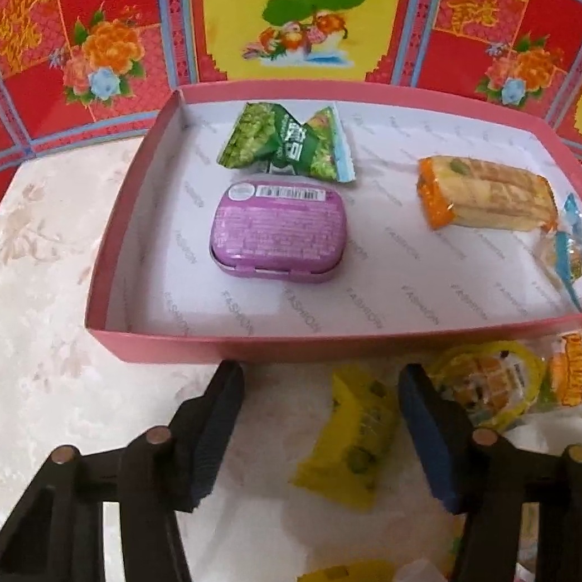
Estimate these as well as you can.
To make the green packet at [284, 144] bump the orange cracker pack by a sideways shove, should the shove go rightward or leftward, as the camera sees it?
rightward
Trading the positions of the round yellow-rimmed snack and the yellow snack packet at [352, 443], which of them, the yellow snack packet at [352, 443] or the round yellow-rimmed snack, moves to the right?
the yellow snack packet
If you average the pixel positions of the green packet at [284, 144] and the orange cracker pack, is the result to the right or left of the orange cracker pack?
left
In a Ken Burns effect going from the round yellow-rimmed snack to the yellow snack packet at [352, 443], does the view drift left or right?
left
At a constant speed, which of the orange cracker pack or the round yellow-rimmed snack would the camera reach sooner if heading straight for it?
the round yellow-rimmed snack
